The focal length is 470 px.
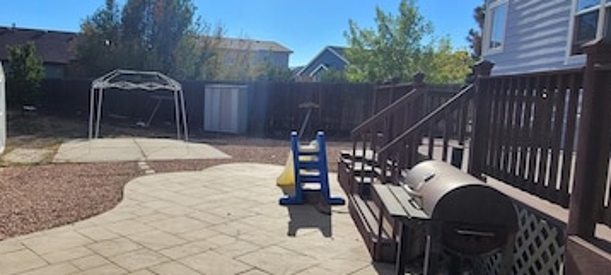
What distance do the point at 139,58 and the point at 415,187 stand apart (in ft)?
64.1

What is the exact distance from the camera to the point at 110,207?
18.2ft

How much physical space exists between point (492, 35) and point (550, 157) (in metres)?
7.60

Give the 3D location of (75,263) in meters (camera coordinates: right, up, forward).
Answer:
(-1.93, -1.07, 3.62)

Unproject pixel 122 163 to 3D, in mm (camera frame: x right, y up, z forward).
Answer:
(-3885, -540, 9322)

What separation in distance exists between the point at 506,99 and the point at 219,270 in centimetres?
259

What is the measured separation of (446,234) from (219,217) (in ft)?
10.3

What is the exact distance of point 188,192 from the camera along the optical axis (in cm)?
668

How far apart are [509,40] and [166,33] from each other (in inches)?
619

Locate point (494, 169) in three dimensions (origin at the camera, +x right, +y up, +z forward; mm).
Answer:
(1458, -268, 4142)

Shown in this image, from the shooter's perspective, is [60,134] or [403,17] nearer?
[60,134]

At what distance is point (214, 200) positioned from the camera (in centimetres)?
622

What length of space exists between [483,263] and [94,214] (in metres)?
4.06

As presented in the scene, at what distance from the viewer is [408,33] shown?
22.1m

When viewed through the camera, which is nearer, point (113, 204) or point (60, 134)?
point (113, 204)

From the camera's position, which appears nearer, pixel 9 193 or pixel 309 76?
pixel 9 193

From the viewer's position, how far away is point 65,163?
9043 millimetres

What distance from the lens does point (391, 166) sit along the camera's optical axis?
571 cm

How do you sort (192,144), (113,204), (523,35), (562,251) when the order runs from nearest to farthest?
(562,251) → (113,204) → (523,35) → (192,144)

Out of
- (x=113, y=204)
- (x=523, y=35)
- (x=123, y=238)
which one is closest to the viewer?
(x=123, y=238)

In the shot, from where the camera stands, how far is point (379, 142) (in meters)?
7.73

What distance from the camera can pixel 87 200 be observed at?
5.81 meters

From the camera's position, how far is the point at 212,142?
1406cm
